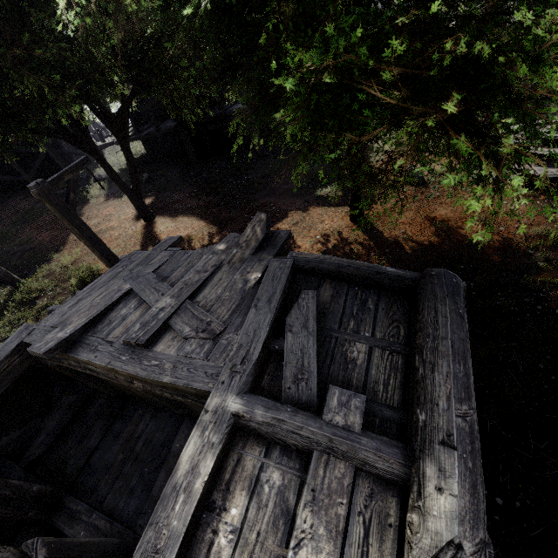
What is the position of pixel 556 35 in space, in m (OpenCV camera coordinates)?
(3.23, -2.84, 3.25)

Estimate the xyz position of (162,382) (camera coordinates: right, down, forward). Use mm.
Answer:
(-1476, 1311, 3539)

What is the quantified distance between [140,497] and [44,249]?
1432 cm

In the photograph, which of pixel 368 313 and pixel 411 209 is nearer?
pixel 368 313

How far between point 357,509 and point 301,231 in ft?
29.7

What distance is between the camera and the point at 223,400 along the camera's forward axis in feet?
10.0

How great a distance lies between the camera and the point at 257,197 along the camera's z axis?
43.3 feet

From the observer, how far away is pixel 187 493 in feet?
8.41

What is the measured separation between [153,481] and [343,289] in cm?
557

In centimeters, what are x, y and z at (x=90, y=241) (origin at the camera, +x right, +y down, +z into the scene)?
(-474, -95, 700)

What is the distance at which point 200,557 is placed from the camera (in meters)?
2.38

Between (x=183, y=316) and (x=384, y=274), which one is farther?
(x=183, y=316)

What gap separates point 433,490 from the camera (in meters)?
2.18

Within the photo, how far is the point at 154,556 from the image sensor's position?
233 centimetres

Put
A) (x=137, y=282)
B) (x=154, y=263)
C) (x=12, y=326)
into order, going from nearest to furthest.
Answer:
(x=137, y=282) < (x=154, y=263) < (x=12, y=326)

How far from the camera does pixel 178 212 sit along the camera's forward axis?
1396cm

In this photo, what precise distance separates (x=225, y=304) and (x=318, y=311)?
144cm

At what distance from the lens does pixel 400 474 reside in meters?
2.46

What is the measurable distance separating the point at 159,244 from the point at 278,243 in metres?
3.36

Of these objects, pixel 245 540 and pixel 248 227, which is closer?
pixel 245 540

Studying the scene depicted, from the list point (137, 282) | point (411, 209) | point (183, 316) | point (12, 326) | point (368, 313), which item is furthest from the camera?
point (12, 326)

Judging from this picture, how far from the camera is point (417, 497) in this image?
2.26 meters

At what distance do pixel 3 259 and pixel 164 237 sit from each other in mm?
9455
